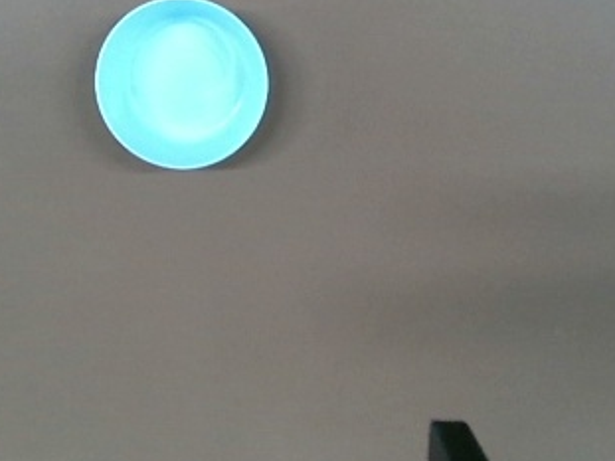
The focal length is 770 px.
Q: how far between the spot at column 125, row 62 and the spot at column 76, row 357
Report lengths in centimeters. Roughly is fine. Don't use digits.
A: twenty-four centimetres
Q: What's the camera depth reading for the spot at column 198, row 436 (centimeters)? Roughly is fine. Don't use digits.
A: sixty-three centimetres
Q: I'd like the distance from the camera to the spot at column 404, row 99. Report lengths in centimeters. Roughly is fine. Don't use digits.
A: fifty-seven centimetres
Q: What's the distance from my viewpoint to the spot at column 125, row 62 (centimeters)? Roughly is fine. Don't use digits.
A: fifty-four centimetres
Q: what depth is the spot at column 155, row 24 at
Report lengths in centimeters. Roughly is fine. Don't use digits.
A: fifty-four centimetres
Q: how far away is the spot at column 12, row 307 from the camera in this shot
Report lengths in centimeters. Roughly is fine. Don't use digits.
A: fifty-nine centimetres
Q: I'd like the distance from the camera to the spot at column 434, row 331. Report lengths in centimeters. Roughly is fine. Don't use digits.
A: sixty-two centimetres
Q: Tell me the distance from the viewpoint to the spot at column 76, row 357. Report lengths in centimeters. Roughly is fine. Don't use digits.
A: sixty-one centimetres
